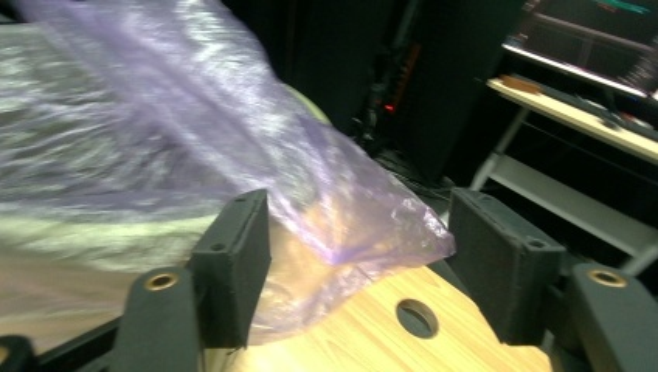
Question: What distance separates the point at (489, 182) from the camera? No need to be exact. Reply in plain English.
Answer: Somewhere near 1.9 m.

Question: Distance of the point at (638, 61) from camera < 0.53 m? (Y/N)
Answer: N

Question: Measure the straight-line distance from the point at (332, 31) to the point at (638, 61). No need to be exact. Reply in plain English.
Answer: Straight line: 1.2 m.

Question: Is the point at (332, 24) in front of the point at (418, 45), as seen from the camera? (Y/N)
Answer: Y

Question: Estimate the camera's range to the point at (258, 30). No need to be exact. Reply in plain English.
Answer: Approximately 1.4 m.

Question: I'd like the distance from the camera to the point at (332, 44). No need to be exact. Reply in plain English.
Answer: Close to 1.5 m.

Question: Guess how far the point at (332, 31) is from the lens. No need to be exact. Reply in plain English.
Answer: 1.5 m.

